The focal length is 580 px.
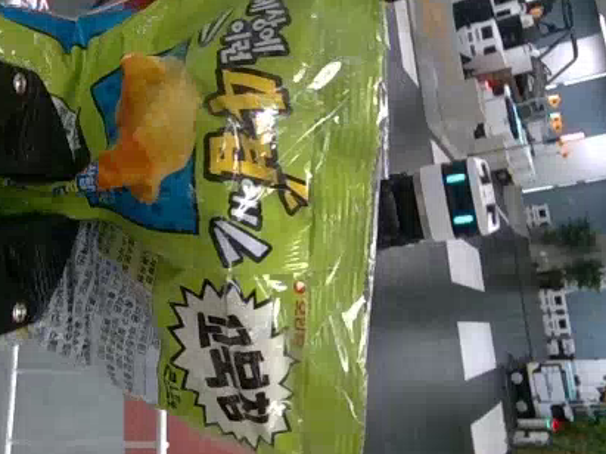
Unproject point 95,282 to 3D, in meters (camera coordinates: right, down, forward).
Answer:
(-0.051, 0.014, 0.142)

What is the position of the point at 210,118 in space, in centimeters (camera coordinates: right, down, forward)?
(-1.8, -2.1, 11.0)

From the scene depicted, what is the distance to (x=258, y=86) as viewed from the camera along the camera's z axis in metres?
0.114

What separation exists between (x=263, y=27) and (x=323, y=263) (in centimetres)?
5.1

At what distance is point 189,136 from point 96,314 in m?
0.060

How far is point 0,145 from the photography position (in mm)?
123

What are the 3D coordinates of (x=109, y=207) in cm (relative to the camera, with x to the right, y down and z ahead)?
(-4.4, -0.5, 12.9)

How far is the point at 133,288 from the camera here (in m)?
0.134

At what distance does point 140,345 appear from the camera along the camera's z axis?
0.137m

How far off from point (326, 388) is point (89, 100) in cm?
9.0

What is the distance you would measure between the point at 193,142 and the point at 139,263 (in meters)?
0.036

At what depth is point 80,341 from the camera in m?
0.147

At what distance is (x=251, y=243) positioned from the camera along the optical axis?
0.378ft

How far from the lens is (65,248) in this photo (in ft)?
0.462

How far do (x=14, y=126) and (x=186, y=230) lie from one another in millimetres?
48

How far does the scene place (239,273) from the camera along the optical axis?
117 millimetres

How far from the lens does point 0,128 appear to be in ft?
0.403

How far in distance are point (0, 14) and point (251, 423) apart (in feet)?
0.418
